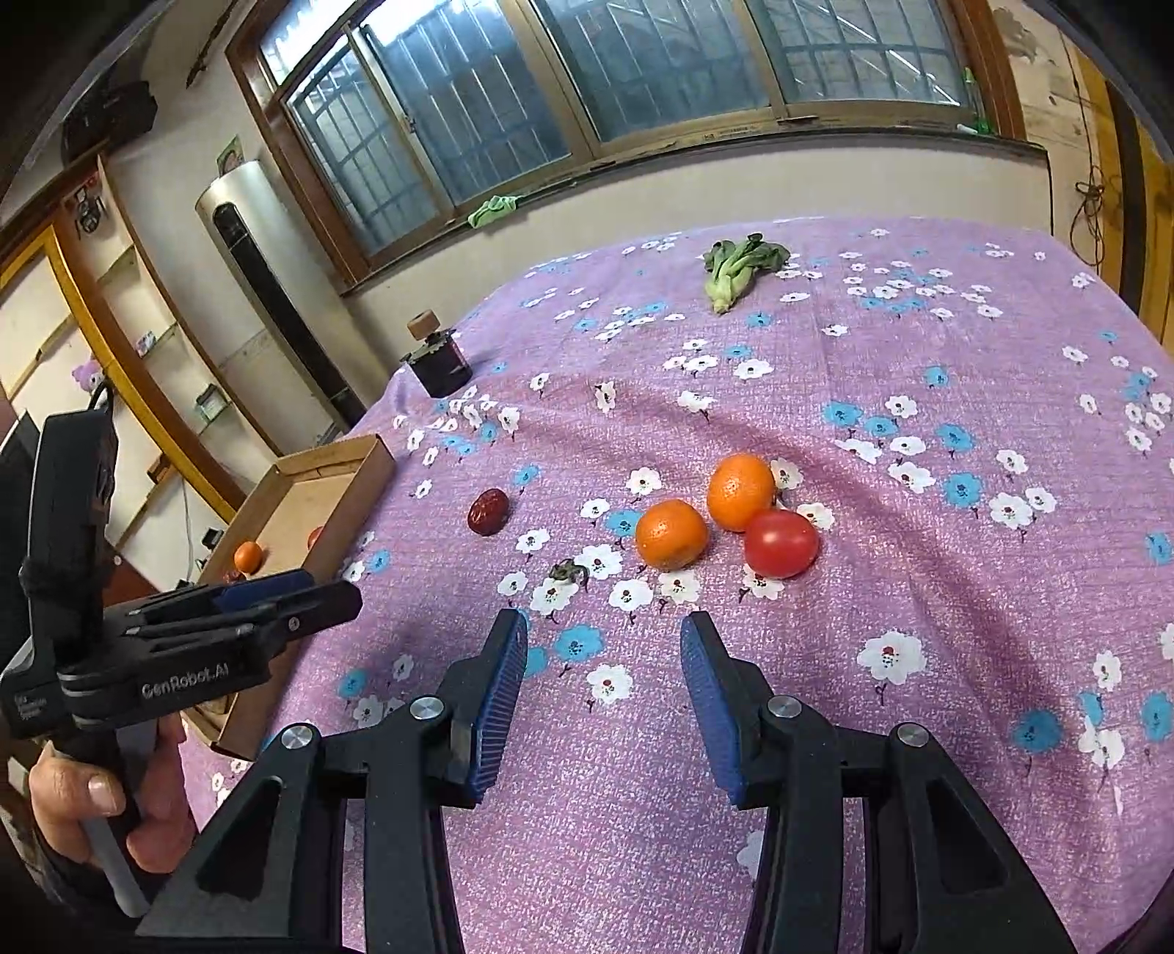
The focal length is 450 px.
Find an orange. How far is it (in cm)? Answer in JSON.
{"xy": [670, 531], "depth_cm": 19.5}
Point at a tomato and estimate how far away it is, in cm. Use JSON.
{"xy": [780, 538], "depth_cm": 17.4}
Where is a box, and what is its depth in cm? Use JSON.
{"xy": [332, 485], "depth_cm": 41.4}
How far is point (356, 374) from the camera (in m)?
1.779
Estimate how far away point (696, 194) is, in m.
1.039
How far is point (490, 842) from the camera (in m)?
0.146
